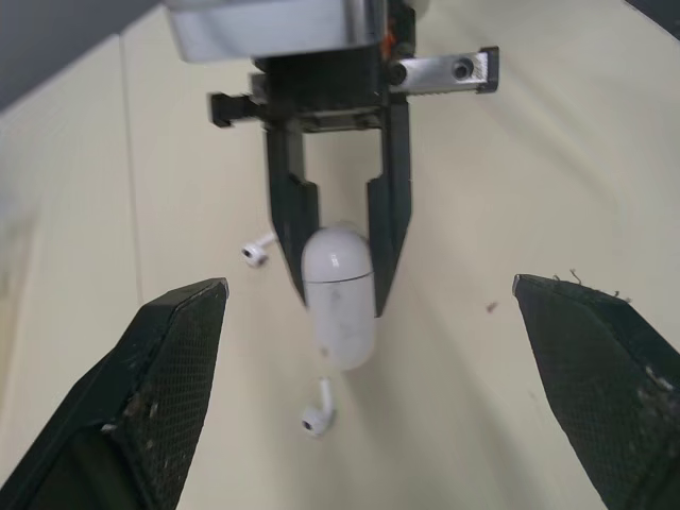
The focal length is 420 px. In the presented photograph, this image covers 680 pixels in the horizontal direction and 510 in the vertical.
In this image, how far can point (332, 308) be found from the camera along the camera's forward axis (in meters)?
0.13

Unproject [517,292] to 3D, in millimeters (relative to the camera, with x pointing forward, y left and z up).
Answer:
(101, -43, -9)

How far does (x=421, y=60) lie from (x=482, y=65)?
19 mm

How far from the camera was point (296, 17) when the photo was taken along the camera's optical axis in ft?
0.26

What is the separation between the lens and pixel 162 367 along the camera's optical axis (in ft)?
0.21

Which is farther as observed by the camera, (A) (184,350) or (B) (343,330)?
(B) (343,330)

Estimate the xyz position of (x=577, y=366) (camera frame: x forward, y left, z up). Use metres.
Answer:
(0.077, -0.044, -0.020)

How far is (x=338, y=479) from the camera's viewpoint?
21.3 centimetres

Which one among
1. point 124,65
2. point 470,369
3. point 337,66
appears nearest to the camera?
point 337,66

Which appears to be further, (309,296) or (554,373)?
(309,296)

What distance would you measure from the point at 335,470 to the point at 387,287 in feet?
0.41

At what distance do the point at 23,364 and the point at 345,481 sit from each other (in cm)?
29.6

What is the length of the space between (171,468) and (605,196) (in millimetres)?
235

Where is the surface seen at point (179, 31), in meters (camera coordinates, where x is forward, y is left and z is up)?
(0.085, 0.033, 0.046)

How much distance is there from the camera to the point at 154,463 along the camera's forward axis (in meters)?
0.06

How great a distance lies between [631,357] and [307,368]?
0.649 feet

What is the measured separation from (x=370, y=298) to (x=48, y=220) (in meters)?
0.41

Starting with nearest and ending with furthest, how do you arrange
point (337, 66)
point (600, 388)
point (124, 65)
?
point (600, 388), point (337, 66), point (124, 65)

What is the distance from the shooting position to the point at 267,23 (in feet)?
0.26

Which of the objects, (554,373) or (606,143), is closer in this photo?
(554,373)

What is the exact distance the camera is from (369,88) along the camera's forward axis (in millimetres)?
122

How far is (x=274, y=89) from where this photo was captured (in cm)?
12.9

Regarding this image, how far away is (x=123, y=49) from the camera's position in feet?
1.61
